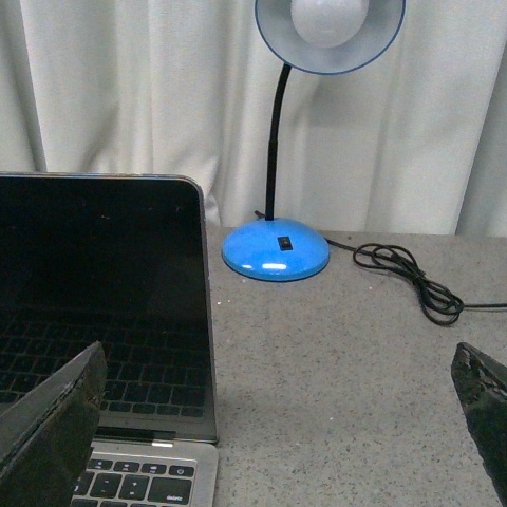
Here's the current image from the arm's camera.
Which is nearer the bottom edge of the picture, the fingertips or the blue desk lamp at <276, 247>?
the fingertips
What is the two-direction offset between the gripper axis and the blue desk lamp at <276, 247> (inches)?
1.7 inches right, 7.4 inches down
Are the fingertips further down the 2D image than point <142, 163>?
yes
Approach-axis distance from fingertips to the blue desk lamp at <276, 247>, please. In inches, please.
15.7 inches
